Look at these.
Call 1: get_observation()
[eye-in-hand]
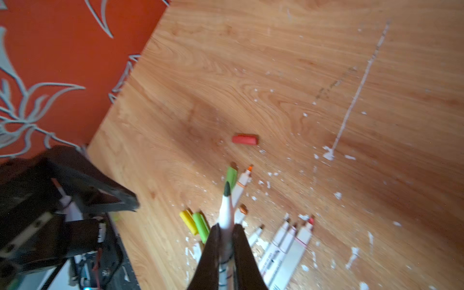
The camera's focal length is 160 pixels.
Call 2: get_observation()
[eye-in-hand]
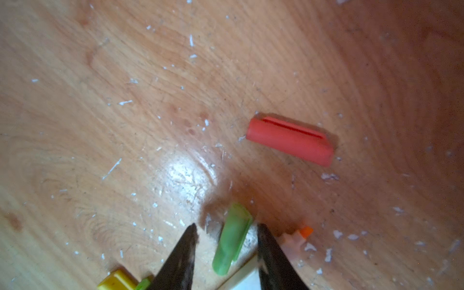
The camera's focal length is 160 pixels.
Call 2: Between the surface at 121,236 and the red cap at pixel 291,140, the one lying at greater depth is the surface at 121,236.
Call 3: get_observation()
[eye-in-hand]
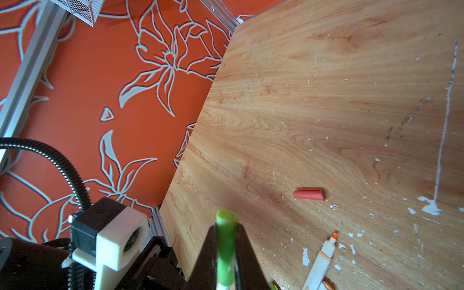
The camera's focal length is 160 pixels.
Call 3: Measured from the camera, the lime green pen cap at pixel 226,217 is 9.4 centimetres away.
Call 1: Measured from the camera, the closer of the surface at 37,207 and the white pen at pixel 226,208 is the white pen at pixel 226,208.
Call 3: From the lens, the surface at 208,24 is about 60.6 centimetres away.
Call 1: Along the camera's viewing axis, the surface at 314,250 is 18.2 centimetres out.
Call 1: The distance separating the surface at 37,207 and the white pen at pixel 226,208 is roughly 18.0 centimetres.
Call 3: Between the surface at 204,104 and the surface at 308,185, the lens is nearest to the surface at 308,185.
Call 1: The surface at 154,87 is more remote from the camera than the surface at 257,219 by 20.4 centimetres.
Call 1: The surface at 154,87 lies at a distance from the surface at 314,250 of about 44.9 centimetres.
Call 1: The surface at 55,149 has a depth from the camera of 14.3 centimetres.
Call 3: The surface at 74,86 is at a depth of 44.2 centimetres.
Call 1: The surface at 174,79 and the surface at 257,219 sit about 33.7 centimetres from each other.
